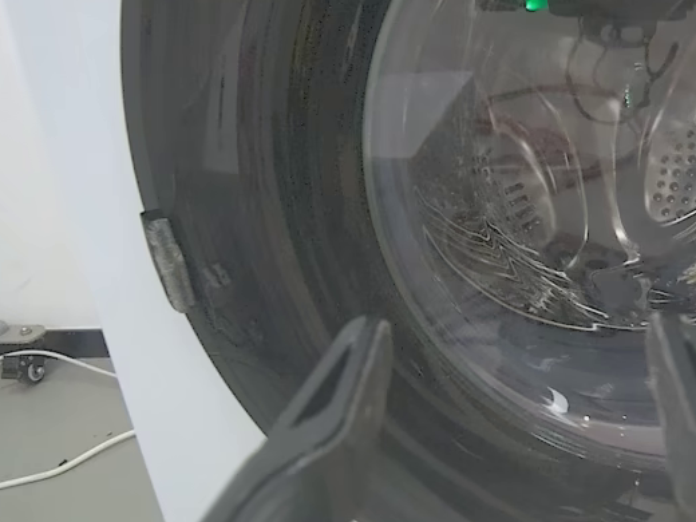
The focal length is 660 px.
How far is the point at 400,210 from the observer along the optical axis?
35.9 centimetres

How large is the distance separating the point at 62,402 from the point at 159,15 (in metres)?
0.912

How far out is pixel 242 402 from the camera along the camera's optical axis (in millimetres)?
367

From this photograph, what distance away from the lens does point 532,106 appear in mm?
349

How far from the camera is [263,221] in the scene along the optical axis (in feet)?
1.092

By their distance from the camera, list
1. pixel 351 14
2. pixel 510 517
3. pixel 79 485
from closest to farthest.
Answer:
pixel 351 14 < pixel 510 517 < pixel 79 485

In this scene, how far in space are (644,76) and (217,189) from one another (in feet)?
0.725

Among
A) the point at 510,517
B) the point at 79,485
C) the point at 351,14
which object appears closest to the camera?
the point at 351,14

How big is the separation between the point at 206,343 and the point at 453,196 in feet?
0.485

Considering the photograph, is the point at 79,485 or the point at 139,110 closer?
the point at 139,110

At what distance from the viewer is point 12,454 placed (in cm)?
98.7

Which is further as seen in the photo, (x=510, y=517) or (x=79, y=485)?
(x=79, y=485)

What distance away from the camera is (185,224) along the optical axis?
331 millimetres

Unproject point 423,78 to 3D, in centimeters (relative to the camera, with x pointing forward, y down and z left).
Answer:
(33.2, -9.0, -3.7)

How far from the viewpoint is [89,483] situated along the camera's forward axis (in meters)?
0.910

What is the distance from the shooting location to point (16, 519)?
870 mm

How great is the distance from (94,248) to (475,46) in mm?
220

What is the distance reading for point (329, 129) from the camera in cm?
32.7

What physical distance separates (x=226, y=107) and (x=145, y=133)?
0.038 m

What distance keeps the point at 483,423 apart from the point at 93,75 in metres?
0.258

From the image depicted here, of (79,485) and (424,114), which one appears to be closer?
(424,114)

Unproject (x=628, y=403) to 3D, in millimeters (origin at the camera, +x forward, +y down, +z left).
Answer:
(372, 87, -166)

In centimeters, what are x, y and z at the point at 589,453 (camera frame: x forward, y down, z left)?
(36.1, 11.3, -13.7)
